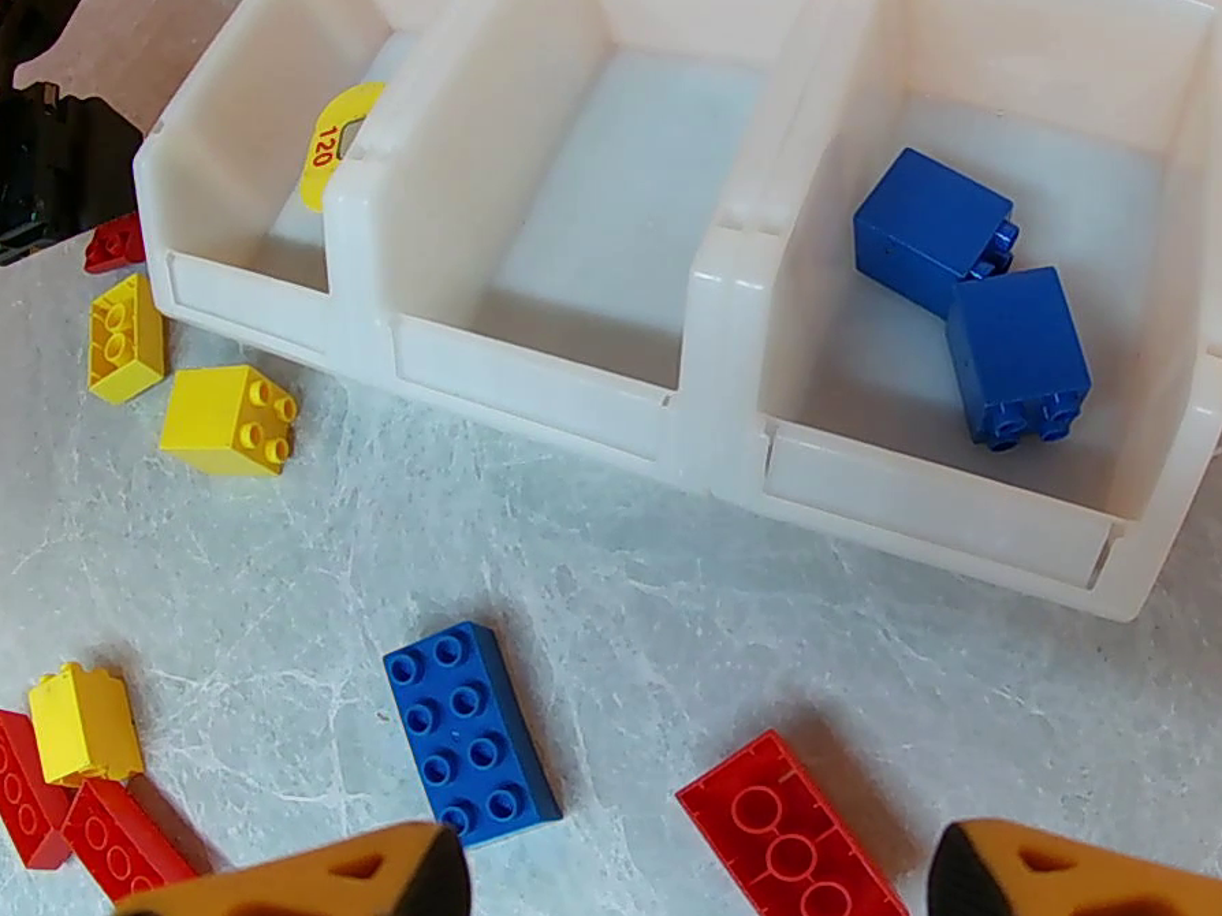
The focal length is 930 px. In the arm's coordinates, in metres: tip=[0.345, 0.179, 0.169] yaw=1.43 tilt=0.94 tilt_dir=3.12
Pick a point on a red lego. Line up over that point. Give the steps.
Red lego: pixel (796, 859)
Going straight down, the gripper lands at: (783, 814)
Error right in the picture ≈ 0.003 m
Error up in the picture ≈ -0.013 m
Picture right, in the arm's axes = (cos(yaw), sin(yaw)) = (cos(1.43), sin(1.43)) = (0.140, 0.990)
Picture up, in the arm's axes = (-sin(yaw), cos(yaw)) = (-0.990, 0.140)
Move = error right · picture right + error up · picture up = 0.003 · (0.140, 0.990) + (-0.013) · (-0.990, 0.140) = (0.013, 0.001) m
New position = tip + move = (0.345, 0.179) + (0.013, 0.001) = (0.358, 0.180) m
Length of the move = √(0.013² + 0.001²) = 0.013 m
Lined up to begin with (within 0.02 m)? 0.013 < 0.02, so yes
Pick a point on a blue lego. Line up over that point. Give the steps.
Blue lego: pixel (468, 733)
Going straight down, the gripper lands at: (783, 814)
Error right in the picture ≈ -0.089 m
Error up in the picture ≈ 0.024 m
Picture right, in the arm's axes = (cos(yaw), sin(yaw)) = (cos(1.43), sin(1.43)) = (0.140, 0.990)
Picture up, in the arm's axes = (-sin(yaw), cos(yaw)) = (-0.990, 0.140)
Move = error right · picture right + error up · picture up = -0.089 · (0.140, 0.990) + 0.024 · (-0.990, 0.140) = (-0.036, -0.085) m
New position = tip + move = (0.345, 0.179) + (-0.036, -0.085) = (0.309, 0.094) m
Length of the move = √((-0.036)² + (-0.085)²) = 0.092 m
Lined up to begin with (within 0.02 m)? 0.092 ≥ 0.02, so no
